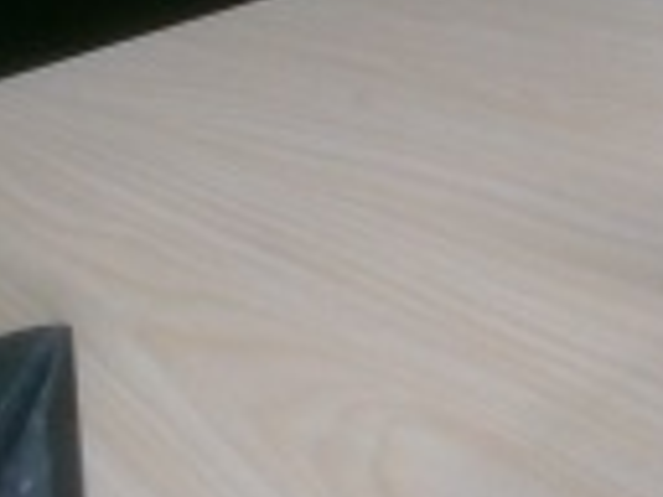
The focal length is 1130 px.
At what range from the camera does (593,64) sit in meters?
0.446

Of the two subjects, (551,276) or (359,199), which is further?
(359,199)

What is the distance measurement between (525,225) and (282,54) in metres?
0.224

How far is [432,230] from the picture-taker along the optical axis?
329 millimetres

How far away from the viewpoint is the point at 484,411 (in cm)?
24.4

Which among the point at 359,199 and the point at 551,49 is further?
the point at 551,49

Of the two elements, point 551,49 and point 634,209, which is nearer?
point 634,209

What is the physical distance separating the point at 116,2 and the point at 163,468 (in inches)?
36.05

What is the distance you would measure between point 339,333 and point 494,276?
4.6 centimetres

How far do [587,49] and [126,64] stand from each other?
21.5 cm

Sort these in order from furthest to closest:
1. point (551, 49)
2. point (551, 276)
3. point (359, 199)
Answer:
point (551, 49), point (359, 199), point (551, 276)

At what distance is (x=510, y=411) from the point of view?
0.797 ft

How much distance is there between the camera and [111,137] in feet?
1.468

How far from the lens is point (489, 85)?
43.9 centimetres

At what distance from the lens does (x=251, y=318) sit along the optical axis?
29.7 cm

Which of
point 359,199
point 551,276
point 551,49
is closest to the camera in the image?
point 551,276

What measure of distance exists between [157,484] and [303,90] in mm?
258

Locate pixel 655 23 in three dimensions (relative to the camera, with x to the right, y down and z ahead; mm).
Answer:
(137, -95, 481)

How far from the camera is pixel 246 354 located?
0.922 feet

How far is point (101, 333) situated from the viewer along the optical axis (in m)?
0.302

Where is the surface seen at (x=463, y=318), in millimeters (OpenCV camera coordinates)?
(33, 18, 281)

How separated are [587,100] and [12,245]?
206mm

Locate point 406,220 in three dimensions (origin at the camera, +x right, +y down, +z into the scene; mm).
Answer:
(23, -8, 339)
